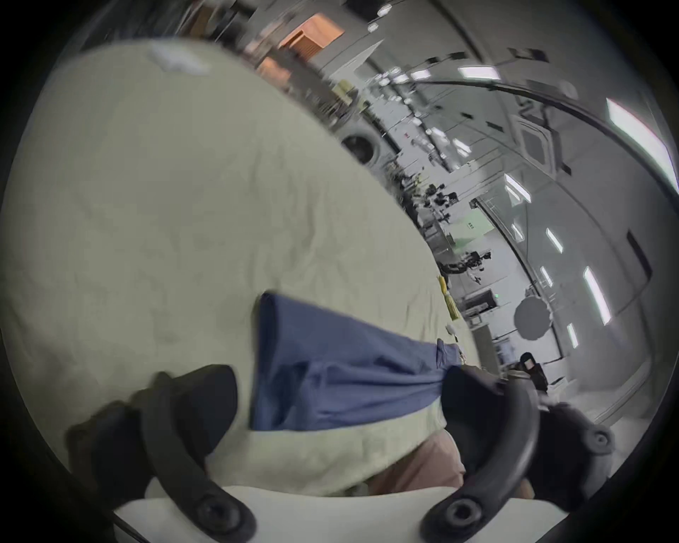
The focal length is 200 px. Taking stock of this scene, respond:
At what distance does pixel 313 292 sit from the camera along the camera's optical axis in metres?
0.248

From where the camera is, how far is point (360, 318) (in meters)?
0.305

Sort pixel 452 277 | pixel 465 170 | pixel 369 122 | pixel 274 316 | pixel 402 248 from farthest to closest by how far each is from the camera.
pixel 465 170 > pixel 452 277 > pixel 369 122 > pixel 402 248 > pixel 274 316

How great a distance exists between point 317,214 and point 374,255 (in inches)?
7.17

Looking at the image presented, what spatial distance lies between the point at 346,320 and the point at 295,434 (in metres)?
0.156

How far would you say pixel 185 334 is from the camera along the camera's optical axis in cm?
11.1

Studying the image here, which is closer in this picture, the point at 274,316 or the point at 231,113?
the point at 274,316

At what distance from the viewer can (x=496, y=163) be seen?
5.110 meters

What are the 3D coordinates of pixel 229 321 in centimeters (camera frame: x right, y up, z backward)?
(-9.1, -4.1, -14.5)

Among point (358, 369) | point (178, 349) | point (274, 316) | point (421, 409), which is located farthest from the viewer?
point (421, 409)

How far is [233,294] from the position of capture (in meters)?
0.160

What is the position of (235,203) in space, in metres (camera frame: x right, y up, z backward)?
(-0.121, 0.079, -0.203)

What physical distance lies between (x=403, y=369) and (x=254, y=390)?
0.913 ft

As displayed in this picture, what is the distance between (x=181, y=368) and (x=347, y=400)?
18.0 cm

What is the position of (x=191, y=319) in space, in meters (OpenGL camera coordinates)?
(-0.110, -0.036, -0.120)

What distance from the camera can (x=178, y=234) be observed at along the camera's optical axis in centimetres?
13.4

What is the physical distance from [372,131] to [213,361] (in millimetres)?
2057

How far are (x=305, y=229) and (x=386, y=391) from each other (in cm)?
27.7

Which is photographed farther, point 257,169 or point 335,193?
point 335,193

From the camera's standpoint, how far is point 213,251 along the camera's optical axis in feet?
0.521

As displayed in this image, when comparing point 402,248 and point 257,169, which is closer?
point 257,169

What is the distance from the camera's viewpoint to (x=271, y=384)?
0.149 meters

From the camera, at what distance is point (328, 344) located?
220mm
